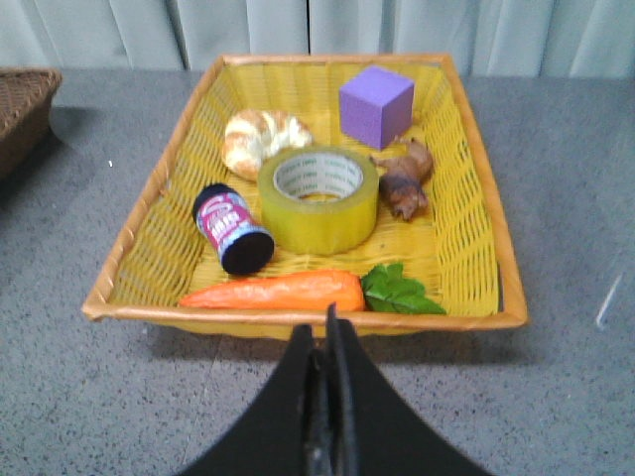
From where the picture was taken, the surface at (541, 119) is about 0.618 metres away.
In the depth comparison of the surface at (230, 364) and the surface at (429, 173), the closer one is the surface at (230, 364).
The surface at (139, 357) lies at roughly 0.371 metres from the camera.
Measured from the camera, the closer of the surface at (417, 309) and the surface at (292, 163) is the surface at (417, 309).
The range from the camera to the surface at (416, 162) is 0.490 metres.
